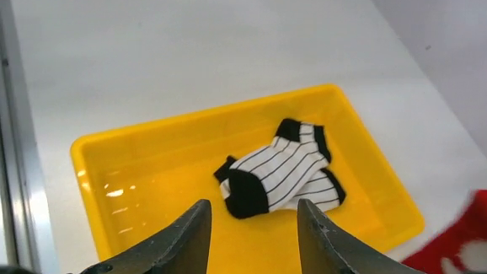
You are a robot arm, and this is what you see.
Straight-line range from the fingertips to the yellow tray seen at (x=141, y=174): 303 millimetres.
